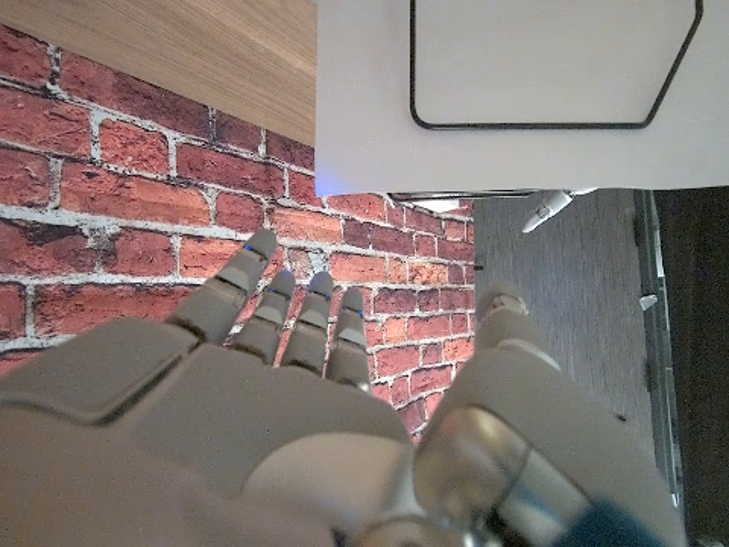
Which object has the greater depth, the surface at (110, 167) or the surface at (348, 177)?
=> surface at (110, 167)
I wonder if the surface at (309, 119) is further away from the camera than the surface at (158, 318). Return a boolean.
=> true
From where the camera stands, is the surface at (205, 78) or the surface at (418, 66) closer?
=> surface at (418, 66)
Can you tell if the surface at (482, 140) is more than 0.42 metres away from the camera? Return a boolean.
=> false
